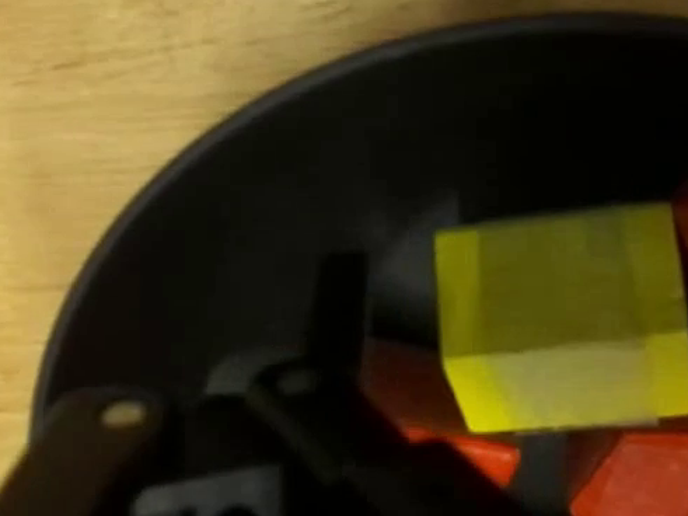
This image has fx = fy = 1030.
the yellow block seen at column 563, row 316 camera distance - 151 millimetres
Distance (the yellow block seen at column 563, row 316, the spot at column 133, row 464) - 71 millimetres
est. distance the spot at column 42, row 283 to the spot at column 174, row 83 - 58 millimetres
